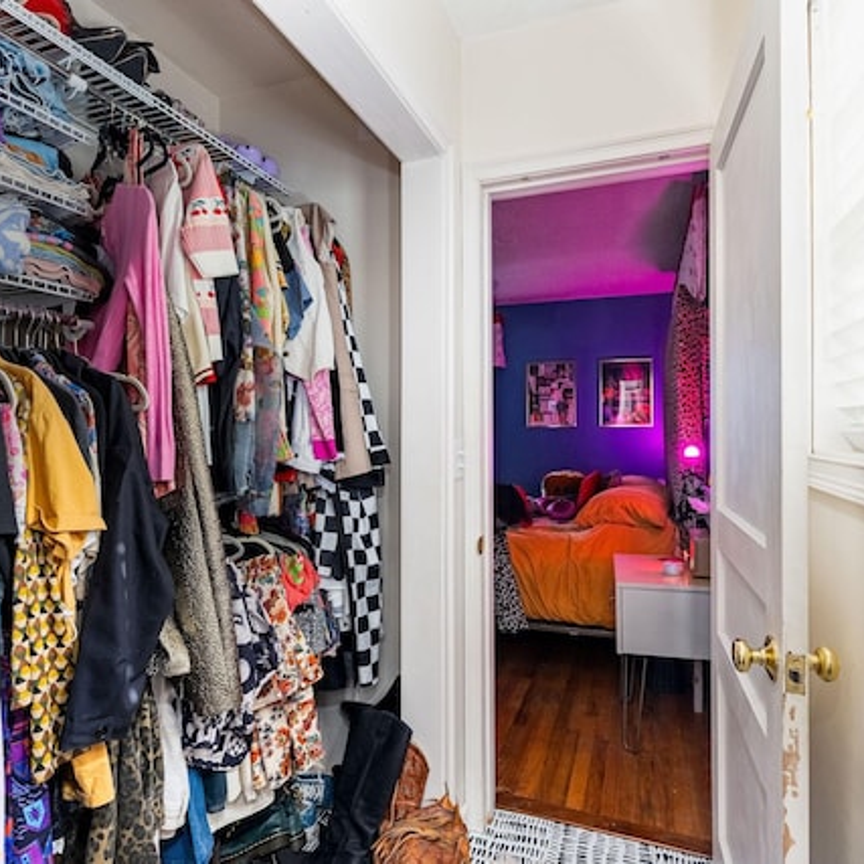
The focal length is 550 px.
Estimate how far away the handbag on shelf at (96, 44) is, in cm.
113.4
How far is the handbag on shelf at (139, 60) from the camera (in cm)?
117.3
